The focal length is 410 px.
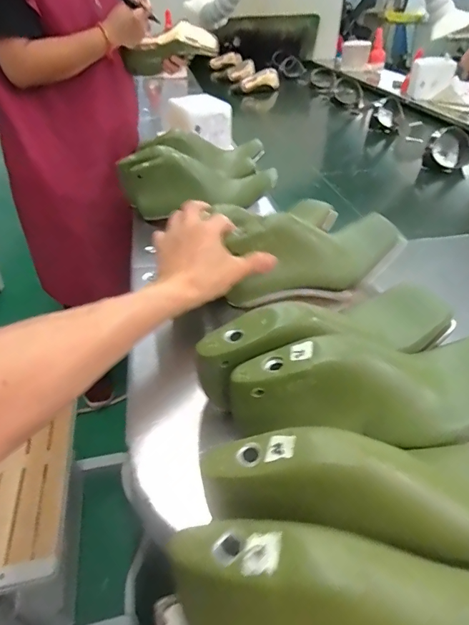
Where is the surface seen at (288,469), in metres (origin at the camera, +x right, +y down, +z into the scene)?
(0.030, 0.087, 0.226)

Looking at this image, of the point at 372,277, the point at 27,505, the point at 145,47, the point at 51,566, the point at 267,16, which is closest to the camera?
the point at 372,277

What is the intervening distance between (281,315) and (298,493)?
0.457 ft

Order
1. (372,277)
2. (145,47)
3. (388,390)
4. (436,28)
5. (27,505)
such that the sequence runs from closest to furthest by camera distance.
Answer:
(388,390) → (372,277) → (27,505) → (145,47) → (436,28)

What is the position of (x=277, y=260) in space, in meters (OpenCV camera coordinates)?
(0.049, -0.060, 0.468)

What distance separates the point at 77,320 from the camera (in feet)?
0.994

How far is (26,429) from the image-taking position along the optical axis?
259 mm

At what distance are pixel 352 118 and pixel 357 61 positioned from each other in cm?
47.9

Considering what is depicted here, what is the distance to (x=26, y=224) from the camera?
3.548 ft

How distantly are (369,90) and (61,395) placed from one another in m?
1.658

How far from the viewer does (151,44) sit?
94.4 cm

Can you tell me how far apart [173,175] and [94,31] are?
0.452 metres

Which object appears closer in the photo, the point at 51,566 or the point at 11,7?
the point at 51,566

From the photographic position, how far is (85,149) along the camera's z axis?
0.978 m

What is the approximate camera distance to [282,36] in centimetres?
210.6

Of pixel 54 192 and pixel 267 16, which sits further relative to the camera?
pixel 267 16

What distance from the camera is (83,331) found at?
0.296m

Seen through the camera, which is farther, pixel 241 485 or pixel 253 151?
pixel 253 151

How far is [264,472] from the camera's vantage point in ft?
0.744

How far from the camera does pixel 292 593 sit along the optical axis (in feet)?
0.588

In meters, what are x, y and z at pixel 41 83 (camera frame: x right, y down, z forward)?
(-0.418, -0.498, 0.880)

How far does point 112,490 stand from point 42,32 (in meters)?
1.038

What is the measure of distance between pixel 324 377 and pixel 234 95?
1751 millimetres
